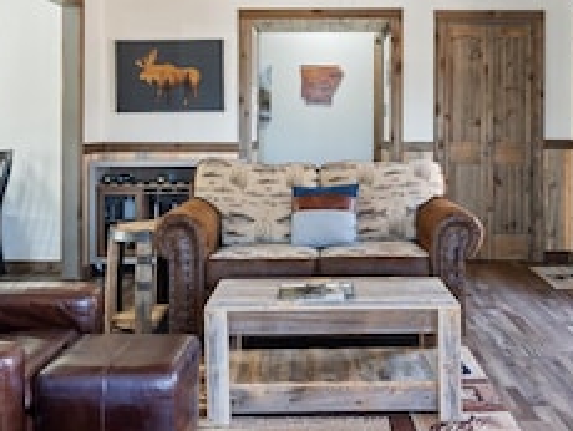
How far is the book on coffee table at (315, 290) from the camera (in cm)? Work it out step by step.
Edges: (277, 292), (354, 292)
Real size ≈ 32.3 cm
Size in pixels = 354 - 277 = 77 px
Focal length ≈ 810 px
Distance = focal length * real size / size in pixels = 810 * 32.3 / 77 = 339.8 cm
